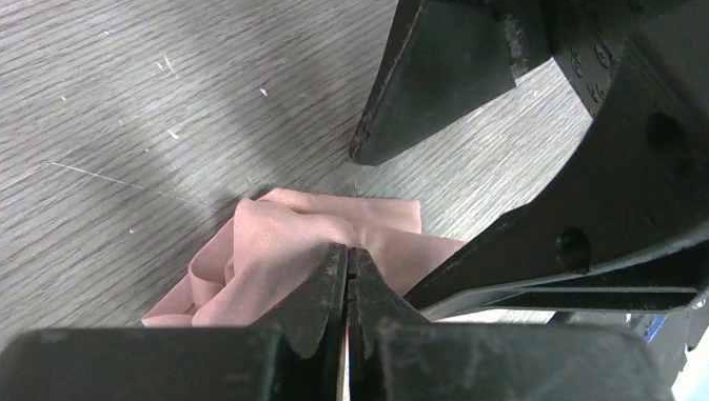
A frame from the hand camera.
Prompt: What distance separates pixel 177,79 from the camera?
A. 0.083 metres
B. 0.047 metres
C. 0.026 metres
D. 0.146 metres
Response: D. 0.146 metres

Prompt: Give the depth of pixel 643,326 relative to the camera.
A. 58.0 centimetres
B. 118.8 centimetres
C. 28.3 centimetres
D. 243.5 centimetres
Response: C. 28.3 centimetres

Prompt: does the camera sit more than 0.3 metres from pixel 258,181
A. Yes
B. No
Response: B. No

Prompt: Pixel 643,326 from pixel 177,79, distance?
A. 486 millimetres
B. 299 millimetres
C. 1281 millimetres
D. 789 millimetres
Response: B. 299 millimetres

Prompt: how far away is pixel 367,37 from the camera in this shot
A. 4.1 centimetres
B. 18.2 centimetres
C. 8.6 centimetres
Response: B. 18.2 centimetres

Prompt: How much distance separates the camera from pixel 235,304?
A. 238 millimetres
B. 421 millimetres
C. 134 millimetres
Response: C. 134 millimetres

